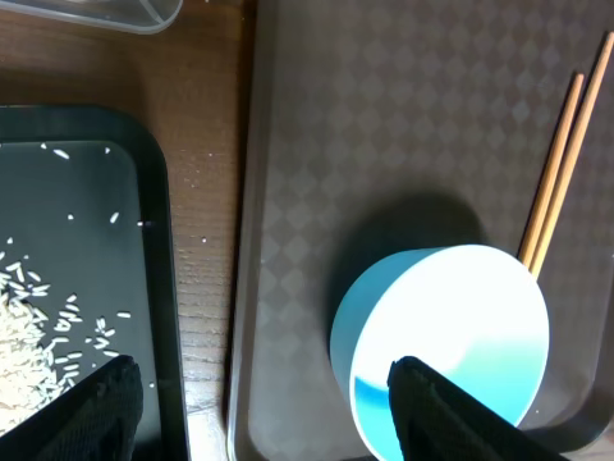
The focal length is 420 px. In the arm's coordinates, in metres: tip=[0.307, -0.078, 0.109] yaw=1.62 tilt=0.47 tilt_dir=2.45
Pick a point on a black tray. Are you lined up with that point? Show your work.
Black tray: pixel (12, 187)
Going straight down, the gripper lands at: (185, 273)
Error right in the picture: about -0.073 m
Error up in the picture: about 0.043 m
Picture right, in the arm's axes = (cos(yaw), sin(yaw)) = (cos(1.62), sin(1.62)) = (-0.049, 0.999)
Picture up, in the arm's axes = (-sin(yaw), cos(yaw)) = (-0.999, -0.049)
Move = error right * picture right + error up * picture up = -0.073 * (-0.049, 0.999) + 0.043 * (-0.999, -0.049) = (-0.039, -0.075) m
Target = tip + move = (0.307, -0.078) + (-0.039, -0.075) = (0.268, -0.153) m
Distance to move = sqrt((-0.039)^2 + (-0.075)^2) = 0.085 m
Lined up (within 0.02 m)? 0.085 >= 0.02, so no
